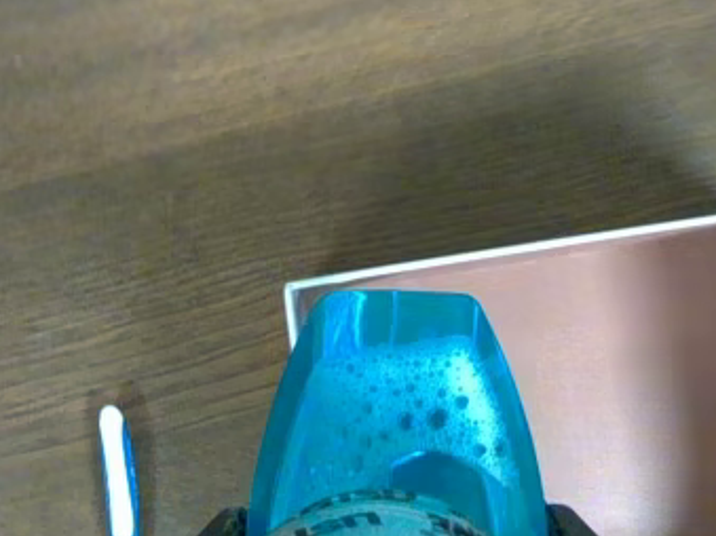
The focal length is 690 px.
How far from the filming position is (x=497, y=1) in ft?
0.910

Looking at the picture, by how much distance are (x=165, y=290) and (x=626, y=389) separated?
0.186 metres

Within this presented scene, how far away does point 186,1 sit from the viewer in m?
0.276

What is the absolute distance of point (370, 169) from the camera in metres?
0.272

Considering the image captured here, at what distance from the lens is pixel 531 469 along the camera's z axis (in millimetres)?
87

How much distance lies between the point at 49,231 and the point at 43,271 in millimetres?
15

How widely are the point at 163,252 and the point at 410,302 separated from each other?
19.2 centimetres

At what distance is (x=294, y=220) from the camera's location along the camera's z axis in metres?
0.270

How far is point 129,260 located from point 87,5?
100mm

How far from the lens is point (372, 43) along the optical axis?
0.275 metres

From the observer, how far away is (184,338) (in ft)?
0.873

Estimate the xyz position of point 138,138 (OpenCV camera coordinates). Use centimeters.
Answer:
(-8.4, -4.9, 27.2)

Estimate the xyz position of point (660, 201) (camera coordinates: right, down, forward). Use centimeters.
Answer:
(12.3, -2.7, 27.2)

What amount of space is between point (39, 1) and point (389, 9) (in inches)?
5.31

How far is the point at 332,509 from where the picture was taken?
74mm

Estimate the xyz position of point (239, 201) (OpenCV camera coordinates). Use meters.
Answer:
(-0.045, -0.025, 0.270)

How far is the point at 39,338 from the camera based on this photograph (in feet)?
0.872

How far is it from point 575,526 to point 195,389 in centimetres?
20.4
